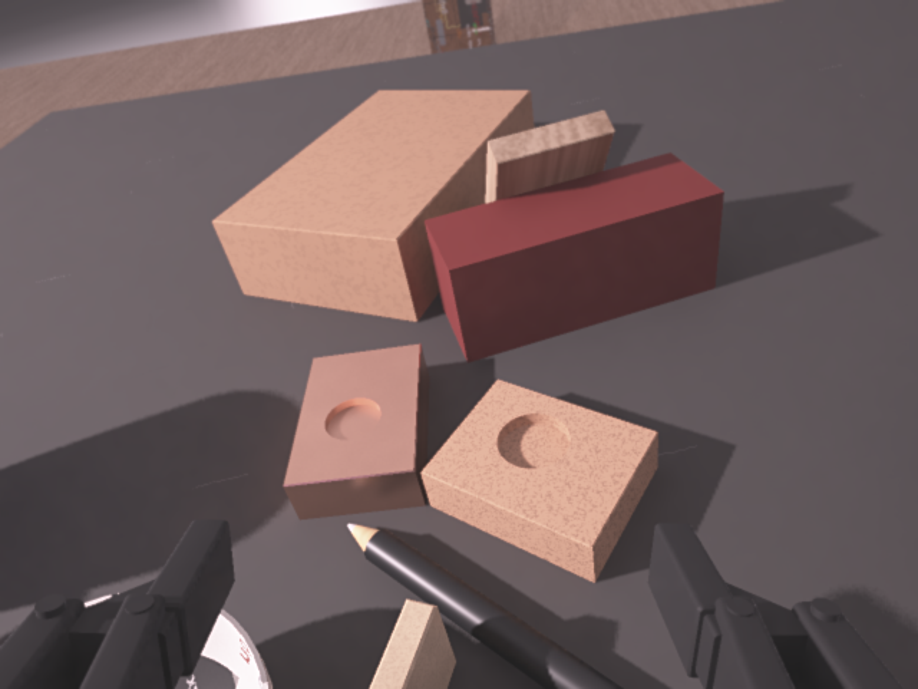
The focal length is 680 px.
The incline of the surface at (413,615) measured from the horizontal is 0°.
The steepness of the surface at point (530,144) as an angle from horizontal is 29°.
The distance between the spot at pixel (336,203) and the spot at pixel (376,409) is 13 cm.
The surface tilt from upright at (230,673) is 38°.
